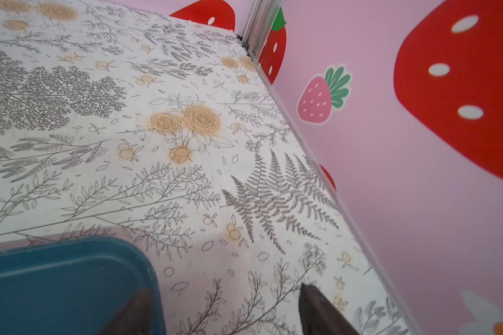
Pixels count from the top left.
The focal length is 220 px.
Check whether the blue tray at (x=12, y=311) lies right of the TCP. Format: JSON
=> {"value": false}
